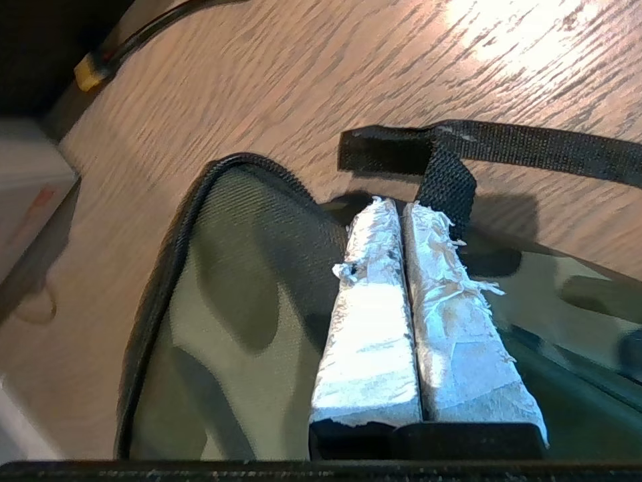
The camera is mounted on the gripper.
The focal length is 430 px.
Question: Which one is deeper in the image, point (x=151, y=68) or point (x=534, y=156)? Reply in plain English.
Answer: Probably point (x=151, y=68).

Question: Measure how far point (x=534, y=156) and the black strap @ (x=568, y=158) are from each other. Give it in mm. Reply in plain English.
Answer: 20 mm or so.

Question: Report the point-to-point distance between point (x=83, y=350) and point (x=177, y=192). Give it in mm. Reply in plain English.
Answer: Looks like 228 mm.

